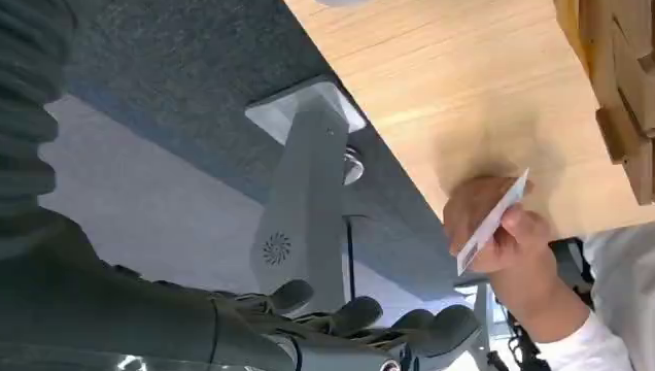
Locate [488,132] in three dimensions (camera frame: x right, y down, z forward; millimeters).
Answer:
(127, -42, 346)

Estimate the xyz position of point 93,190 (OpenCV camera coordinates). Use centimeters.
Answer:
(-102.3, 2.3, 199.8)

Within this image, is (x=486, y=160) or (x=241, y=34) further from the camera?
(x=241, y=34)

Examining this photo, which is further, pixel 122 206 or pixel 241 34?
pixel 122 206

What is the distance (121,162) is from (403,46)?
1.757 m

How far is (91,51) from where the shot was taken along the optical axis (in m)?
1.276

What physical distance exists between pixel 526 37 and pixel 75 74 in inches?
55.59

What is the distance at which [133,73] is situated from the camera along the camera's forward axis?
1.361m

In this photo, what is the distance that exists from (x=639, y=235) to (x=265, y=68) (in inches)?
41.20

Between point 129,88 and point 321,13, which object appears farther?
point 129,88

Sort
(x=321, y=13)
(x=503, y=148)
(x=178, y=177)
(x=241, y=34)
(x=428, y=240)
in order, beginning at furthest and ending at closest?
(x=428, y=240), (x=178, y=177), (x=241, y=34), (x=503, y=148), (x=321, y=13)

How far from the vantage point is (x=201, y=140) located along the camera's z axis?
66.28 inches

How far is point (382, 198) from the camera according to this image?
7.178ft

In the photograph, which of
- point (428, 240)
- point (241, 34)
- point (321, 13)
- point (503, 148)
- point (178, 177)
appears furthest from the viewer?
point (428, 240)

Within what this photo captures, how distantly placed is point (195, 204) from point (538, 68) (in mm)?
2039

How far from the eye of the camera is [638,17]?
114 millimetres

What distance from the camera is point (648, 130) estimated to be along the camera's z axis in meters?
0.134

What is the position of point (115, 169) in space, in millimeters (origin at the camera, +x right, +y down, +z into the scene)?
(-850, -62, 1840)

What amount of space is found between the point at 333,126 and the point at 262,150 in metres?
0.381

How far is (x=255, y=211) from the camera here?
226.2cm

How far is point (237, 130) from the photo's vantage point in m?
1.638

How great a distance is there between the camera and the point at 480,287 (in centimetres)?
373.6

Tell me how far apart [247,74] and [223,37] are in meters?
0.152
